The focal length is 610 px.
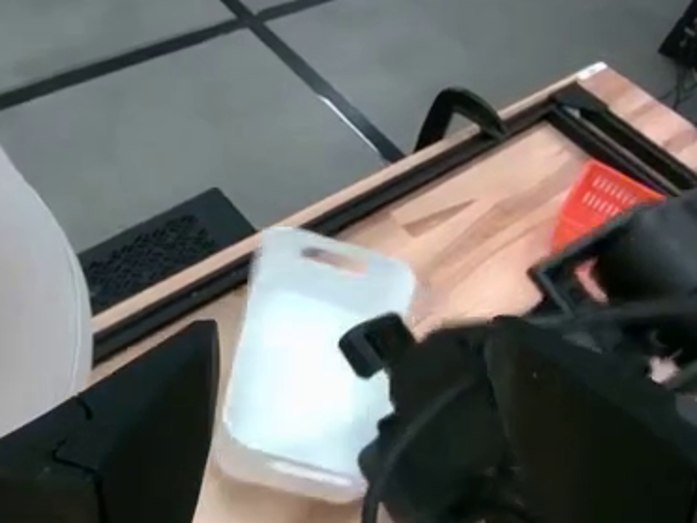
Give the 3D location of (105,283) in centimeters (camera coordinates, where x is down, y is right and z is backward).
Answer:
(3.3, -35.5, -86.1)

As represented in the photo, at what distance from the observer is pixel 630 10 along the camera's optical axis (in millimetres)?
2884

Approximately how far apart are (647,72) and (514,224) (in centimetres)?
227.1

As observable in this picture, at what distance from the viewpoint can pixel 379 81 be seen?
220.7 cm

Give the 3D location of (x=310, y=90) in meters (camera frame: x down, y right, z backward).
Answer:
(-0.598, -0.137, -2.106)

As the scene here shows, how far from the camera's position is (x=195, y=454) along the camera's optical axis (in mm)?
88

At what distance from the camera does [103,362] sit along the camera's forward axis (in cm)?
51.6

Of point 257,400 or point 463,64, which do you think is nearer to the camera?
point 257,400

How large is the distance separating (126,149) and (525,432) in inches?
73.43

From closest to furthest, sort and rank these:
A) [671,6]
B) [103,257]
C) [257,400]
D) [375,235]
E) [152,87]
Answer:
[257,400] < [375,235] < [103,257] < [152,87] < [671,6]

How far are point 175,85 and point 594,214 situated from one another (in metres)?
1.636

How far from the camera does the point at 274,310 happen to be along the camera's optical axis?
0.573 meters

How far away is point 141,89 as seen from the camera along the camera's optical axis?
6.398ft

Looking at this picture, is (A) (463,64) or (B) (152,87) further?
(A) (463,64)

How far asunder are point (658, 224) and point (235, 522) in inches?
14.19

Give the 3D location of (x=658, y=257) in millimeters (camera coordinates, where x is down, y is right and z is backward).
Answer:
(-2, 141, -289)

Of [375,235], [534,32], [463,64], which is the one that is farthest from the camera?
[534,32]

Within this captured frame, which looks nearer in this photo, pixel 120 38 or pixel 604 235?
pixel 604 235

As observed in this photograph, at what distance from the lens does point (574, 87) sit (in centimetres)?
86.2

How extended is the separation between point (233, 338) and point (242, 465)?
12.8cm

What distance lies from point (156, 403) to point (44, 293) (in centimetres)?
16.1

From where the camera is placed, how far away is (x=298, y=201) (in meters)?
1.793

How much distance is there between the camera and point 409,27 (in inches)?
96.68
